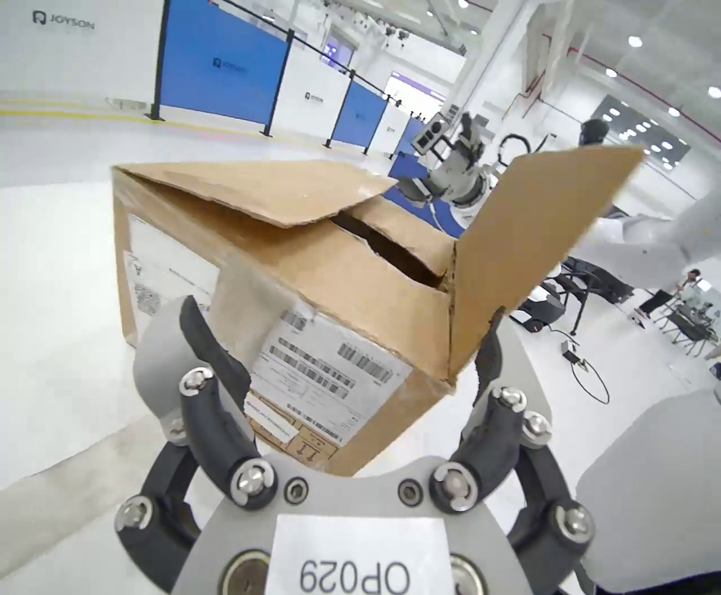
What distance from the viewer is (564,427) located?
156.3 cm

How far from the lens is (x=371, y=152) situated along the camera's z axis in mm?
5383

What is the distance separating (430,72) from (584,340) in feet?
20.52

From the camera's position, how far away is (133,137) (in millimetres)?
1908

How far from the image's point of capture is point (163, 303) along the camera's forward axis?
0.631 feet

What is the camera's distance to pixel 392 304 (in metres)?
0.18

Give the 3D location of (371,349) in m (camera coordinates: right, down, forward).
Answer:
(0.011, 0.025, 0.146)

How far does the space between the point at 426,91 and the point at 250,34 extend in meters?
4.84

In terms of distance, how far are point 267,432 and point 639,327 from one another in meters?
6.84

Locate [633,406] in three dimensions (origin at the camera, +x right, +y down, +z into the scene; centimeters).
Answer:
(246.9, 89.2, 215.6)

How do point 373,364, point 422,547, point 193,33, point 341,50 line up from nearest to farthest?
point 422,547 < point 373,364 < point 193,33 < point 341,50

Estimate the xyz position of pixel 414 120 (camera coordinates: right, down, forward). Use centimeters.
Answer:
(137.6, -391.6, 562.7)

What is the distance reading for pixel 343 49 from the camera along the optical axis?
5.30 meters

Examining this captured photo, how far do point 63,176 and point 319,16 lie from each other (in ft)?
18.53

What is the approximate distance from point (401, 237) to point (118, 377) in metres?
0.30

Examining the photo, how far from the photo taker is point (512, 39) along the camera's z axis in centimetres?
468.4

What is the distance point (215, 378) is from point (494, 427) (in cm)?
8.1

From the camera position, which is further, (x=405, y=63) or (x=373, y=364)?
(x=405, y=63)

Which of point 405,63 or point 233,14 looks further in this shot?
point 405,63

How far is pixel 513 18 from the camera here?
4564 millimetres

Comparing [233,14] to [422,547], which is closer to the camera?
[422,547]

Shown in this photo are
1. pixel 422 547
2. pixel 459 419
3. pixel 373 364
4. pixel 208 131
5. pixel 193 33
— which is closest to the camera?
pixel 422 547

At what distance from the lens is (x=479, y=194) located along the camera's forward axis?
453 mm
